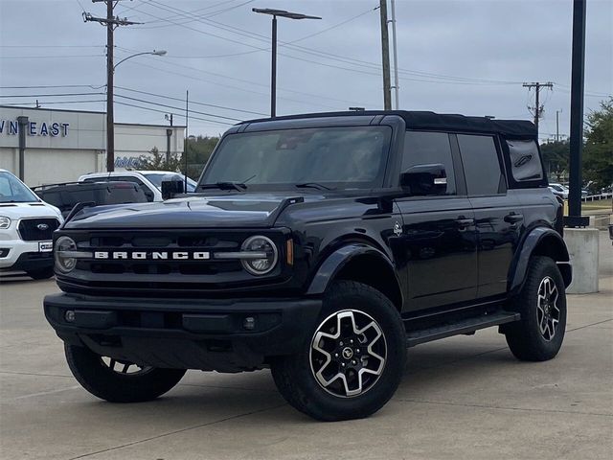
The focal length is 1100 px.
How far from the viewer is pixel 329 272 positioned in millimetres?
6516

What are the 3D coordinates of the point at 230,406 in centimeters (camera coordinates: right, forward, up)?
(-51, 744, -119)

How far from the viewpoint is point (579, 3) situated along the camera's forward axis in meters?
15.1

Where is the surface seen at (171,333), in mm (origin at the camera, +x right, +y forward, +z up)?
(-778, 6363, -601)

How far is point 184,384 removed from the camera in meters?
8.40

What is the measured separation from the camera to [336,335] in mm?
6641

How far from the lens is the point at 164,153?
69.9 meters

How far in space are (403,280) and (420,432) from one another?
4.10ft

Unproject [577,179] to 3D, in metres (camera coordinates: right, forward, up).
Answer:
(3.78, 15.36, 0.70)

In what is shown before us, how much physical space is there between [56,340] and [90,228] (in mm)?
4265

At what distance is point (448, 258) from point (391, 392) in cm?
136

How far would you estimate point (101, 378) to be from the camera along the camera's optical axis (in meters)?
7.51

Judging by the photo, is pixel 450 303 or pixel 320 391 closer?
pixel 320 391

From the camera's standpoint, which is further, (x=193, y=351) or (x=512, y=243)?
(x=512, y=243)

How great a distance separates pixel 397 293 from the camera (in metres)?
7.28

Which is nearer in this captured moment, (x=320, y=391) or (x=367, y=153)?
(x=320, y=391)

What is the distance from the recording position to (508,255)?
8641mm

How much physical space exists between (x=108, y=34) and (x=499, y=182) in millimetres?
34469

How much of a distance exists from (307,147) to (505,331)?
230cm

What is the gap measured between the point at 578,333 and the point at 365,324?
4.64 metres

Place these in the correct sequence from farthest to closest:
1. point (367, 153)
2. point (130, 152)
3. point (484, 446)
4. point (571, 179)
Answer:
point (130, 152), point (571, 179), point (367, 153), point (484, 446)

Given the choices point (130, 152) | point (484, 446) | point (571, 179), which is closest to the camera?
point (484, 446)

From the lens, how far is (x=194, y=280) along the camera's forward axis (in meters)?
6.42
